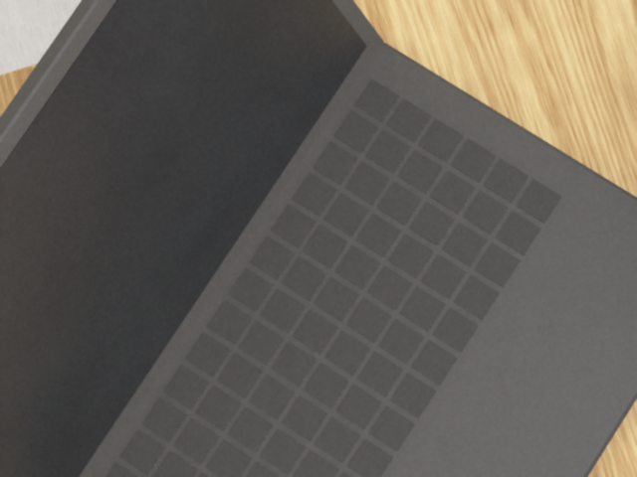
Pixel 201,327 has a depth from the camera of 75.4 cm.
The 3D distance between pixel 201,327 and pixel 378,94 comes to 14.6 cm.
Pixel 497,325 lies at roughly 74.6 cm from the camera.
In camera coordinates, pixel 451,113 has a depth of 76.4 cm.
